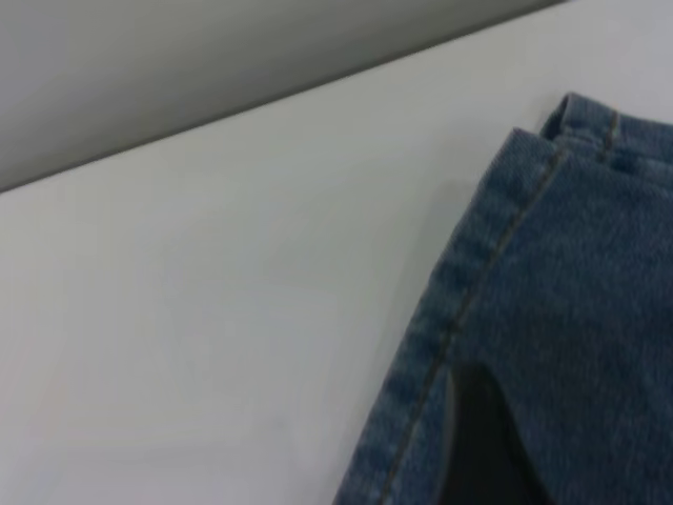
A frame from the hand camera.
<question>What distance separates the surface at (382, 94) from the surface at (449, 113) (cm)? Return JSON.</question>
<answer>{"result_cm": 2.4}</answer>
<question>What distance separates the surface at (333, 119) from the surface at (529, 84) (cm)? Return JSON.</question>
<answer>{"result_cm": 6.2}</answer>
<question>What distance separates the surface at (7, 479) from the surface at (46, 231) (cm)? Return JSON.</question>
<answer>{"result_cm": 8.5}</answer>
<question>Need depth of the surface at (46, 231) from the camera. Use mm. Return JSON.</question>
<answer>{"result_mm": 234}</answer>
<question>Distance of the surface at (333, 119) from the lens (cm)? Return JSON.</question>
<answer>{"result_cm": 21.2}</answer>
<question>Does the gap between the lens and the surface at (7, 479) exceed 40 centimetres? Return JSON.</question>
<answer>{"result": false}</answer>
